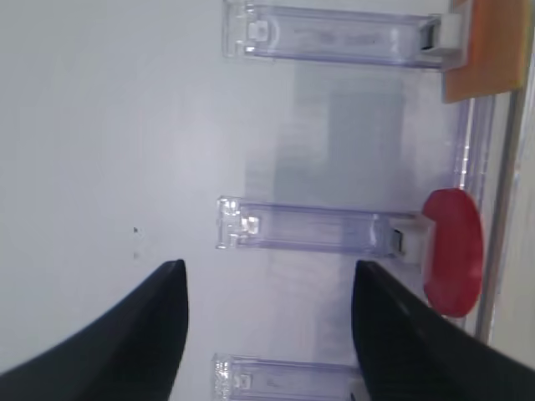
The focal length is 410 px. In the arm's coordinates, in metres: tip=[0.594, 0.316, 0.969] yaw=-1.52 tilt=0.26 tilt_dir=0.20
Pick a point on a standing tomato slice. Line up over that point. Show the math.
Standing tomato slice: pixel (451, 251)
Spot straight below the gripper: (277, 190)
Error right in the picture ≈ 0.104 m
Error up in the picture ≈ -0.028 m
Picture right, in the arm's axes = (cos(yaw), sin(yaw)) = (cos(-1.52), sin(-1.52)) = (0.051, -0.999)
Picture up, in the arm's axes = (-sin(yaw), cos(yaw)) = (0.999, 0.051)
Move = error right * picture right + error up * picture up = 0.104 * (0.051, -0.999) + (-0.028) * (0.999, 0.051) = (-0.023, -0.105) m
New position = tip + move = (0.594, 0.316) + (-0.023, -0.105) = (0.571, 0.211) m
Length of the move = sqrt((-0.023)^2 + (-0.105)^2) = 0.107 m
Lined up before moving (within 0.02 m)? 0.107 >= 0.02, so no
